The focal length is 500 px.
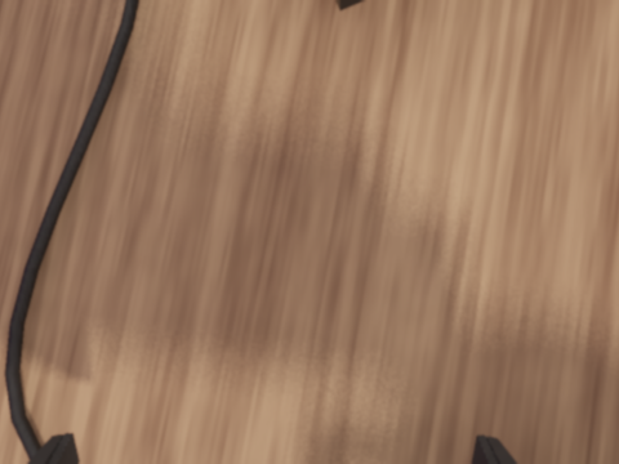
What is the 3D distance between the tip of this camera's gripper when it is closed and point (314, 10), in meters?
0.120

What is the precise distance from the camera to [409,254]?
5.40 inches

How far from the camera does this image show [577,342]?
5.18 inches

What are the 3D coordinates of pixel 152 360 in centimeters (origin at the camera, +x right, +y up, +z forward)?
(-4.4, -3.6, 13.9)

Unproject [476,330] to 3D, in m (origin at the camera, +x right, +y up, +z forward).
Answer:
(0.044, -0.026, 0.134)

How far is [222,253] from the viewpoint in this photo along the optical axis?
0.141 metres

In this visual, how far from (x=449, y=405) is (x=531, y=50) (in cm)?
9.9

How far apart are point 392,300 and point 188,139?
0.074 meters

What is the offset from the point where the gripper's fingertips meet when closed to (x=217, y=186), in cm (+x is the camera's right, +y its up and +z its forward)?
(-1.8, 6.4, 2.4)

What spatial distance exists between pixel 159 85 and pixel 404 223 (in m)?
0.083

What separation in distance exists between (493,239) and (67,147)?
12.5cm

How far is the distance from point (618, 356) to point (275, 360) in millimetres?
88

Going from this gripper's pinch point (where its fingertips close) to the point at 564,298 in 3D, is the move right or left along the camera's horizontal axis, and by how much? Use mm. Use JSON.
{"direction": "right", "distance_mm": 74}

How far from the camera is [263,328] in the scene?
13.8cm

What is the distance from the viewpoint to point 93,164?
147 mm

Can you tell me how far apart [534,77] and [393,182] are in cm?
4.8

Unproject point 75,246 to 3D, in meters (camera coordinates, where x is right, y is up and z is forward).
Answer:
(-0.069, -0.004, 0.144)

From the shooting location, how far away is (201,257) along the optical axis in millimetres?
141

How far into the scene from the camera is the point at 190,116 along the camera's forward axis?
0.482 ft

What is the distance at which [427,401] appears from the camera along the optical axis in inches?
5.20

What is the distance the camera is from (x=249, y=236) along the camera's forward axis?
141 millimetres
